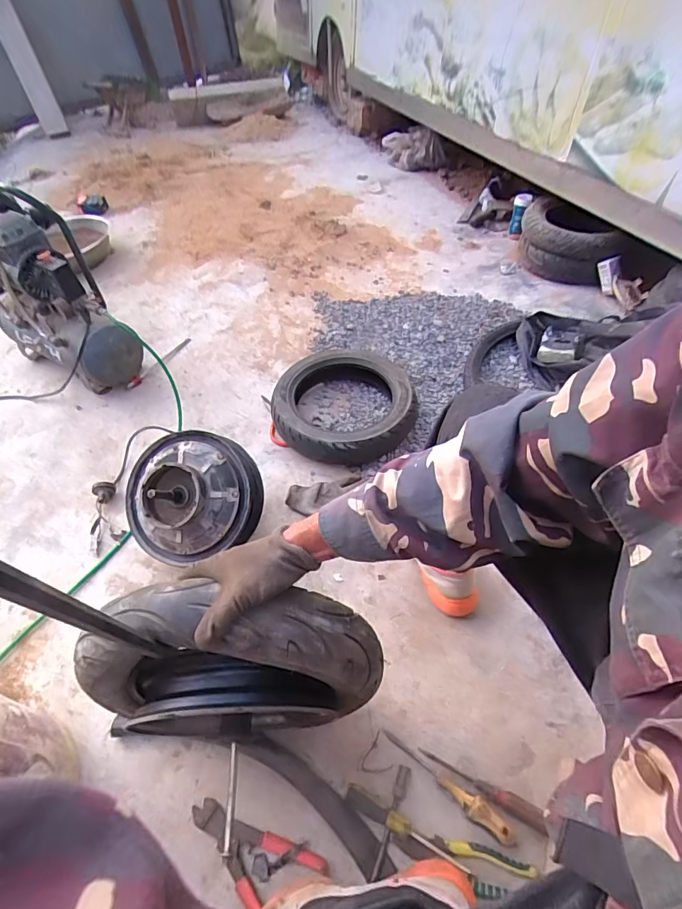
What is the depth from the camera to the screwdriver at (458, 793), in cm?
67.0
